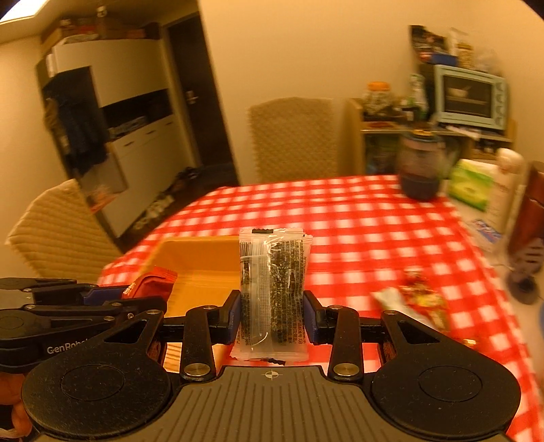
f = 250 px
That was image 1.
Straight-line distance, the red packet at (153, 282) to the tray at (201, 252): 29 centimeters.
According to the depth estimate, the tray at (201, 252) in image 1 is 48 centimeters from the camera.
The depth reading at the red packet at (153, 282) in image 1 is 19 centimeters.
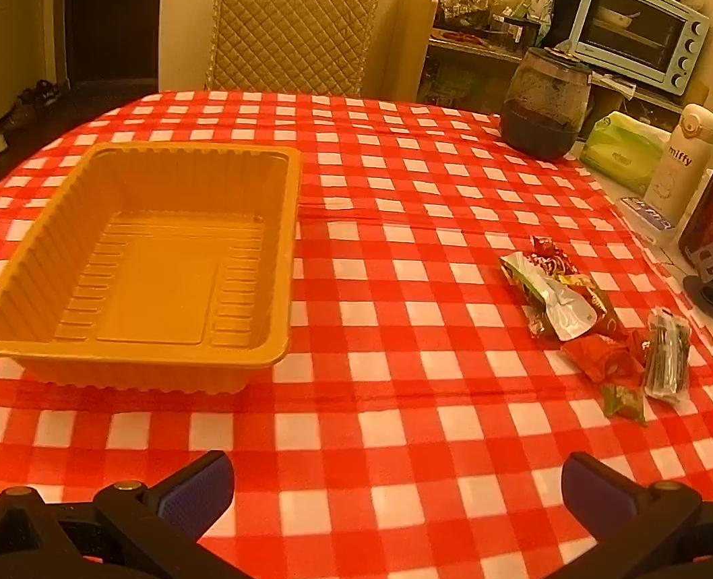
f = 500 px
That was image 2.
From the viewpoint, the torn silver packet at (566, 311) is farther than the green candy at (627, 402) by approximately 6 centimeters.
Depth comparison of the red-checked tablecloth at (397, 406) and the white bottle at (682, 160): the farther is the white bottle.
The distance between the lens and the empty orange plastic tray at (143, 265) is 42 centimeters.
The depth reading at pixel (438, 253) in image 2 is 49 centimeters.
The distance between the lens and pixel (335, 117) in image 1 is 132 centimeters.
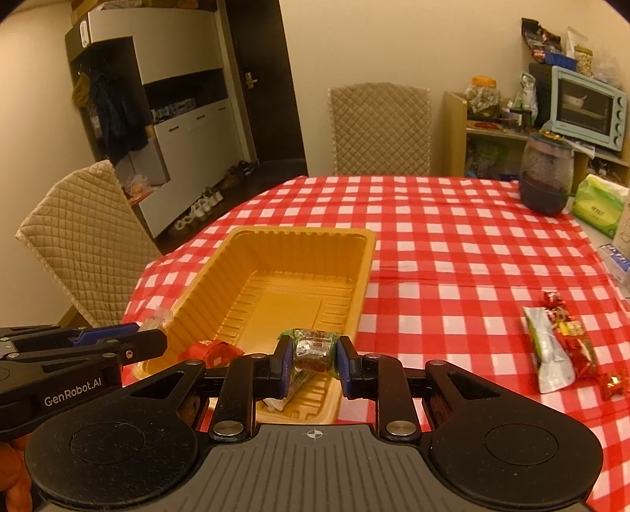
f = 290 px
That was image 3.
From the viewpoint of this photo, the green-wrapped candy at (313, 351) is 13 centimeters away.
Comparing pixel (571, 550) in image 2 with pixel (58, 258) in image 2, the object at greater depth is pixel (58, 258) in image 2.
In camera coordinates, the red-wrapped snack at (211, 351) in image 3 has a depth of 31 centimeters.
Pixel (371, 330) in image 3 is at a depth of 34 centimeters.
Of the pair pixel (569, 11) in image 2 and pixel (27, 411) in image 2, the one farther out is pixel (569, 11) in image 2.
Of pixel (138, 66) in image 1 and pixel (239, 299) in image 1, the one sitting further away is pixel (138, 66) in image 1.
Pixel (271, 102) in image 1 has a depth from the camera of 116 centimeters.
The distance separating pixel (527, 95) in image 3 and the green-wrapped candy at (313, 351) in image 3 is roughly 144 centimeters.
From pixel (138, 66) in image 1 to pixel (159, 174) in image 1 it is 135 centimeters.
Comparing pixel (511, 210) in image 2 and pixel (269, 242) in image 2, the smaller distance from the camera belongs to pixel (269, 242) in image 2.
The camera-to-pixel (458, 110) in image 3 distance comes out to 91 centimeters.
